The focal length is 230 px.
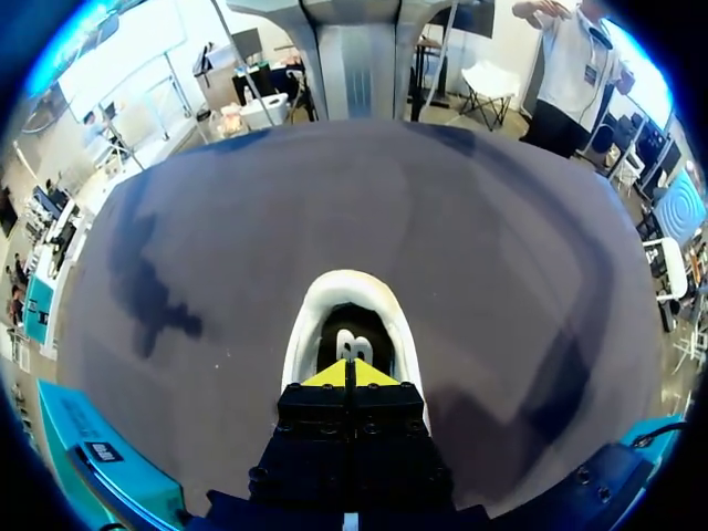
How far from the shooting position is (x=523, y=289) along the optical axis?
229 mm

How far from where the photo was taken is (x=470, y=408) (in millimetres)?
181

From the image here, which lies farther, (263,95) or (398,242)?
(263,95)

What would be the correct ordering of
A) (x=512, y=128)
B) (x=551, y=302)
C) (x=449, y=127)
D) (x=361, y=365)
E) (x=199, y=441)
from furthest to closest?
(x=512, y=128) → (x=449, y=127) → (x=551, y=302) → (x=199, y=441) → (x=361, y=365)

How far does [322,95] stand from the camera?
0.624m

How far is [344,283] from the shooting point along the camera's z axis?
116 millimetres

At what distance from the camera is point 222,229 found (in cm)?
29.7

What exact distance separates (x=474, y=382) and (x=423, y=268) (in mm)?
136

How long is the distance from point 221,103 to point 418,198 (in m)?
2.898

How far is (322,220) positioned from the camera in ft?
0.943

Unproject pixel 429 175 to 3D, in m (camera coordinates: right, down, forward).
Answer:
(0.116, -0.143, 0.315)

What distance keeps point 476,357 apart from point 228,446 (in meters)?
0.281

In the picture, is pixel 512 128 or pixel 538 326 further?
pixel 512 128

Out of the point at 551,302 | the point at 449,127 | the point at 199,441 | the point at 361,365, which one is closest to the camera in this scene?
the point at 361,365

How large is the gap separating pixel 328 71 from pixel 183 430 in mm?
885

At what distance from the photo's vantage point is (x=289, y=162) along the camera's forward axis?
34.8 centimetres

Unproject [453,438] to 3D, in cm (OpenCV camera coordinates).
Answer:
(9.9, 16.3, 16.9)

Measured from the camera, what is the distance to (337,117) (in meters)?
0.675

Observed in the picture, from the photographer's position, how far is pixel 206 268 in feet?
0.887

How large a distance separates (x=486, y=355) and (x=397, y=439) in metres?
0.192

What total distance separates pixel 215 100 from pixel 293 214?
2877 mm

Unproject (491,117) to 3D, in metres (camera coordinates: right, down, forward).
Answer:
(1.486, -1.630, 1.753)

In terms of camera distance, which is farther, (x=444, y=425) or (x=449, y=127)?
(x=449, y=127)
